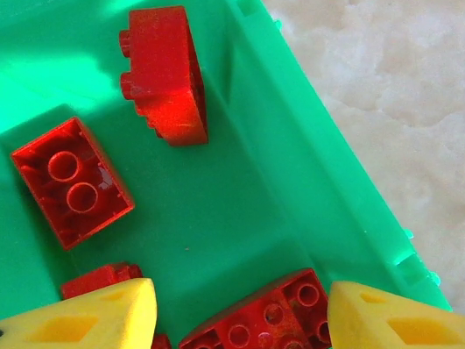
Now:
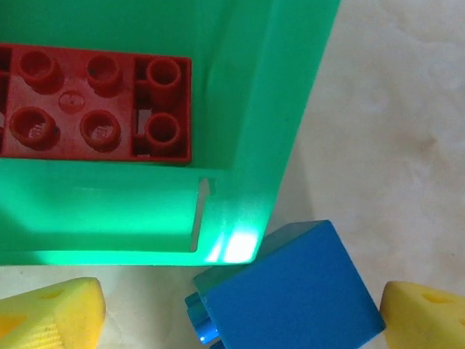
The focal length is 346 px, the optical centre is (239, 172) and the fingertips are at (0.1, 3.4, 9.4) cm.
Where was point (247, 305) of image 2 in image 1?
out of view
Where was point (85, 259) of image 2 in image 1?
out of view
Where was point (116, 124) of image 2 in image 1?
[295, 338]
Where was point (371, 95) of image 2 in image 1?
[417, 190]
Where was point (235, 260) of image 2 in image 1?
out of view
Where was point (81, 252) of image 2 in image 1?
out of view
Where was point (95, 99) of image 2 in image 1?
[275, 329]
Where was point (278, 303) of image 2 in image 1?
out of view
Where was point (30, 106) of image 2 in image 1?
out of view
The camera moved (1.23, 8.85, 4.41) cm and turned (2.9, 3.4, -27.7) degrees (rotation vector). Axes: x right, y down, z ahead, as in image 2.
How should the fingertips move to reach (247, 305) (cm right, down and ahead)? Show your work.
Same point in image 1: out of view, so can't triangulate
Depth by eye ≈ 8.2 cm
Right of the camera = (x − centre x) × depth ÷ focal length = (247 − 239) × 8.2 ÷ 346 = 0.2 cm
Down from the camera = (y − centre y) × depth ÷ focal length = (305 − 172) × 8.2 ÷ 346 = 3.2 cm
Offset = (right, down, depth) − fingertips = (0.2, 3.2, 8.2) − (0.1, 3.4, 9.4) = (0.1, -0.2, -1.2) cm
Between the fingers? yes
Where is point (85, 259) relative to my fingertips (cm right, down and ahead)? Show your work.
Same point in image 1: out of view, so can't triangulate
Depth by eye ≈ 7.7 cm
Right of the camera = (x − centre x) × depth ÷ focal length = (85 − 239) × 7.7 ÷ 346 = -3.4 cm
Down from the camera = (y − centre y) × depth ÷ focal length = (259 − 172) × 7.7 ÷ 346 = 1.9 cm
Offset = (right, down, depth) − fingertips = (-3.4, 1.9, 7.7) − (0.1, 3.4, 9.4) = (-3.5, -1.5, -1.7) cm
Between the fingers? no
